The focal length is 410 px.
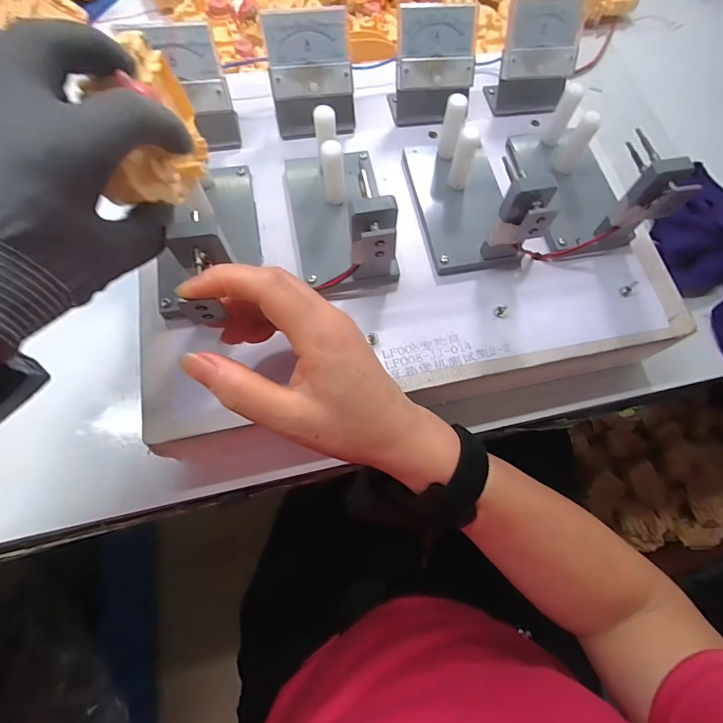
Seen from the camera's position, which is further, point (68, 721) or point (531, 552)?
point (68, 721)

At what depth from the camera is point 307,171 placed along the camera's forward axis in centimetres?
32.3

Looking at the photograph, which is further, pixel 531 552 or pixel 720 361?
pixel 720 361

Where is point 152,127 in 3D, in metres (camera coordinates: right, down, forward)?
(-0.092, -0.105, 0.187)

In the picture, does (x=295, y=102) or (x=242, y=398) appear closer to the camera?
(x=242, y=398)

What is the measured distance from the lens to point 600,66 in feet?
1.632

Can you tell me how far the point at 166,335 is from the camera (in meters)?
0.289

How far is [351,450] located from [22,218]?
0.169m

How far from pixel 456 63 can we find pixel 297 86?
13.3 centimetres

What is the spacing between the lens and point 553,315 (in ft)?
0.975

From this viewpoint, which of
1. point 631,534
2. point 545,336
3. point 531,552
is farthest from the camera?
point 631,534

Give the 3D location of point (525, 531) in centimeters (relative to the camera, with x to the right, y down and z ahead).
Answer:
(10.4, 10.5, 25.4)

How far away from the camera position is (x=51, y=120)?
16.3cm

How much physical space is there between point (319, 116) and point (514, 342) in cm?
21.1

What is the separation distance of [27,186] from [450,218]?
259mm

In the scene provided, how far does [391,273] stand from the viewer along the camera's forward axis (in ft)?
0.977

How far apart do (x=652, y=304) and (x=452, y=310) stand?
0.521ft

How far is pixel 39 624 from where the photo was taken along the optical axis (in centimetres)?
56.7

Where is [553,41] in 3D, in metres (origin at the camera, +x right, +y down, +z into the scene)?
(0.165, -0.273, 0.324)

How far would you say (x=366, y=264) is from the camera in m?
0.291

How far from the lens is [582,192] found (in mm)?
326

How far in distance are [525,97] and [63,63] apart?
329 millimetres

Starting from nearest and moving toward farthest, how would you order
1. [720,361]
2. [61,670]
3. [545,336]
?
[545,336] < [720,361] < [61,670]
